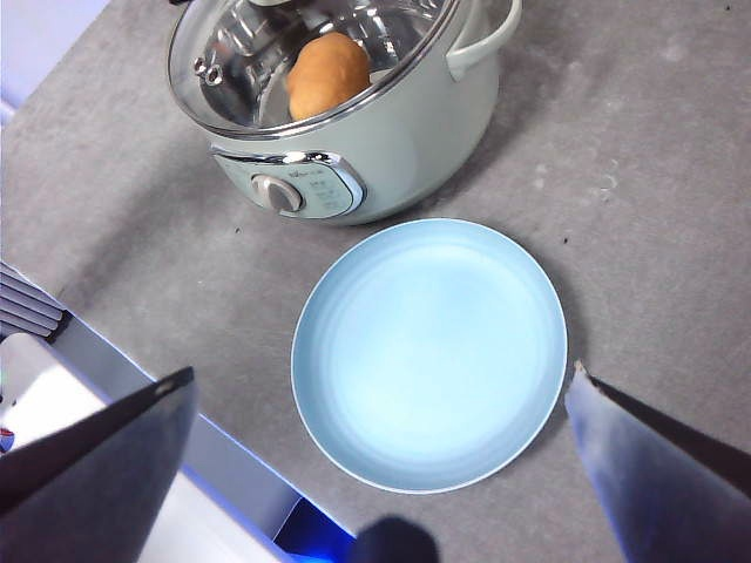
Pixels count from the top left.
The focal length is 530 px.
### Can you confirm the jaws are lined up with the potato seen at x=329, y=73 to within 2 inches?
nope

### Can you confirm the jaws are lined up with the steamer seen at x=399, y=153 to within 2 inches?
yep

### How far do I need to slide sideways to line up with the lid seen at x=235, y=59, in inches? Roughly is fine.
Should be 5 inches left.

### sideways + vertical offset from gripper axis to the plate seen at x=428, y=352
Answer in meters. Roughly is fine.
Move the gripper 0.03 meters right and 0.12 meters down.

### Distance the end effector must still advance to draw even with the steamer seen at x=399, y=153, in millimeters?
267 millimeters forward.

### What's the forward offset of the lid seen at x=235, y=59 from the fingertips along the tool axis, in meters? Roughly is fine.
0.35 meters from the fingertips.

